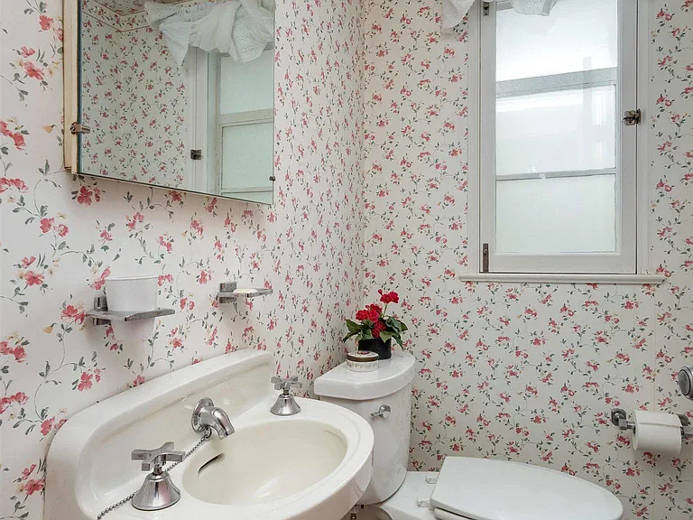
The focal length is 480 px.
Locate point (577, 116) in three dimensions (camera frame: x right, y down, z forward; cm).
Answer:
(87, -54, 182)

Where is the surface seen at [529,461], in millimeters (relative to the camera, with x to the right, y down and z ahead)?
(701, 774, 1846)

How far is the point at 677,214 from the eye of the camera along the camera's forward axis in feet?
5.47

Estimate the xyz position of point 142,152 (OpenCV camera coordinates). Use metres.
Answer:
(-0.37, -0.19, 0.86)

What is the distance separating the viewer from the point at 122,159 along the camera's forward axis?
813mm

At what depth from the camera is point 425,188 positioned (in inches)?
78.8

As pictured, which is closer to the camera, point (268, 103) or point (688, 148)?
point (268, 103)

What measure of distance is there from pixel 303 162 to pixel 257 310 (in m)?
0.53

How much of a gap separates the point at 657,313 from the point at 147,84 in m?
1.74

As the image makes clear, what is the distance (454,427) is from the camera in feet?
6.41

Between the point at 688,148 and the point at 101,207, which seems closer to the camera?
the point at 101,207

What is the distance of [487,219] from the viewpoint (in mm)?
1912

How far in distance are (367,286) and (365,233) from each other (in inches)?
9.2

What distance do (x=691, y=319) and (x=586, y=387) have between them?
42 cm

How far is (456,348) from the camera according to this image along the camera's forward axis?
1948 millimetres

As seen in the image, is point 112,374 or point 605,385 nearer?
point 112,374

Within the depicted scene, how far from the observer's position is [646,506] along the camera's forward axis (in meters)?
1.70

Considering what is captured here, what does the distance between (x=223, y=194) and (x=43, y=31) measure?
0.46 meters

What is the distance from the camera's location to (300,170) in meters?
1.54

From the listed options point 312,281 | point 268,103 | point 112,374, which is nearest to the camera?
point 112,374

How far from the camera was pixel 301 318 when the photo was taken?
155 cm

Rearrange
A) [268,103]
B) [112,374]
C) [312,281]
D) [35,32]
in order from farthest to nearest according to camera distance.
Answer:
1. [312,281]
2. [268,103]
3. [112,374]
4. [35,32]

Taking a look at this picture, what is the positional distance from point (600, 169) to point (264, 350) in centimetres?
138
